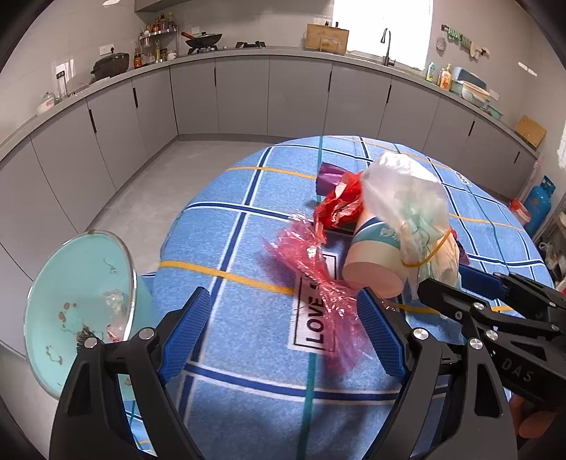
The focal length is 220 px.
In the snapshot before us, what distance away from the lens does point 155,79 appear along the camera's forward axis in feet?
3.572

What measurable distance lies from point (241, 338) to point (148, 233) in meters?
1.090

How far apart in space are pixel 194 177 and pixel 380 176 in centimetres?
141.3

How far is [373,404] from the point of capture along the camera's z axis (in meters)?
0.106

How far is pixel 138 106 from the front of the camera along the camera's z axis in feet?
3.423

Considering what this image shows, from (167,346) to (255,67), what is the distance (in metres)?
1.646

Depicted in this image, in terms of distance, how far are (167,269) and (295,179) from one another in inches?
7.10

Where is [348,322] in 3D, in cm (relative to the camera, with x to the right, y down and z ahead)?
(4.8, 6.7, 14.7)

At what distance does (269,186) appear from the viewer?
0.825 feet

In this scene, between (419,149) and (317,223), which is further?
(419,149)

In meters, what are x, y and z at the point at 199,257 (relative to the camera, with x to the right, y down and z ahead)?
(-0.072, 0.021, 0.177)

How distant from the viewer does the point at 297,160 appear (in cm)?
29.6

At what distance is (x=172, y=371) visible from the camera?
6.2 centimetres

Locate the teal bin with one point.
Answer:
(71, 290)

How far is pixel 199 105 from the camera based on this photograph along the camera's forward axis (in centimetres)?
143.8

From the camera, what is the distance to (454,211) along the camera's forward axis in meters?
0.266

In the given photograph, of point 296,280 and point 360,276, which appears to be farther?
point 296,280

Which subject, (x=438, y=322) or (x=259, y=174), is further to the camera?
(x=259, y=174)
